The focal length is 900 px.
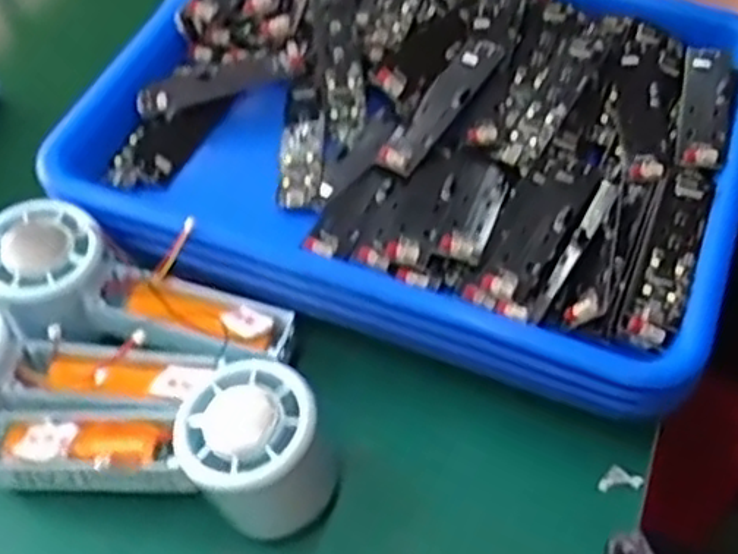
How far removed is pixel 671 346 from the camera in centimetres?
38.3

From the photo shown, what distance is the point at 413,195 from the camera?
449 millimetres

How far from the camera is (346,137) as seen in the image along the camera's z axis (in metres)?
0.479

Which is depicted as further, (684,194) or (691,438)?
(691,438)

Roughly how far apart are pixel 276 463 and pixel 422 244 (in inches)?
5.16

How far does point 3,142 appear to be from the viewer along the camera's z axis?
0.591 meters

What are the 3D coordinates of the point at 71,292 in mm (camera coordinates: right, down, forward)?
(-140, 7, 427)

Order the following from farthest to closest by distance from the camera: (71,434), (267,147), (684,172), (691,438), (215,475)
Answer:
(691,438) → (267,147) → (684,172) → (71,434) → (215,475)

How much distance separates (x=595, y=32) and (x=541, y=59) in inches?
1.52

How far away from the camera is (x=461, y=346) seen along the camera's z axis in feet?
1.300

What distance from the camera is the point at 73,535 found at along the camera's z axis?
0.402m

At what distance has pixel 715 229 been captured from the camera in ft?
1.368

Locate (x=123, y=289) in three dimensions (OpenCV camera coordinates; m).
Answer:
(-0.117, 0.006, 0.432)

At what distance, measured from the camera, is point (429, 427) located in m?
0.413

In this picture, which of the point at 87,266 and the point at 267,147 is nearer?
the point at 87,266

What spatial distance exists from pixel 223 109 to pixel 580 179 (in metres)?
0.200

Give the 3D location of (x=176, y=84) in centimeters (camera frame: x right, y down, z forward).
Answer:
(-10.6, -10.6, 49.3)

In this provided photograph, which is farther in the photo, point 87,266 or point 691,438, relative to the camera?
point 691,438

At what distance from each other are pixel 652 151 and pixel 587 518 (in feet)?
0.606

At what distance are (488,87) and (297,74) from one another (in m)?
0.104

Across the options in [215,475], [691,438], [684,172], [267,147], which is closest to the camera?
[215,475]

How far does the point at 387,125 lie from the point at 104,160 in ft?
0.496

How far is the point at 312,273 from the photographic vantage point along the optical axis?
0.414m
